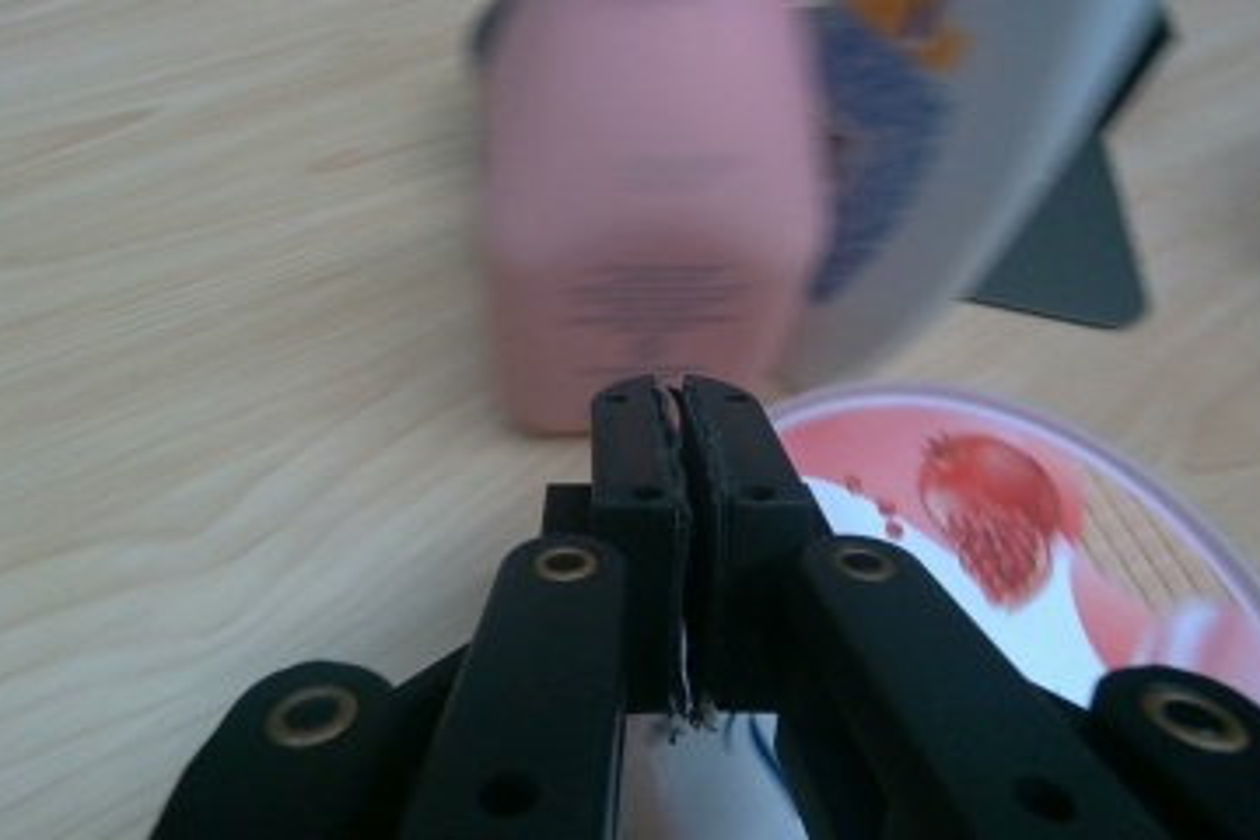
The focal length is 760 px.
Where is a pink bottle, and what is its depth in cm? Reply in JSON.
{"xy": [652, 201], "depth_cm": 13.3}
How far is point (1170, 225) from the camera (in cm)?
26.2
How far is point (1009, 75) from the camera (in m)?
0.128
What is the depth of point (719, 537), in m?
0.081
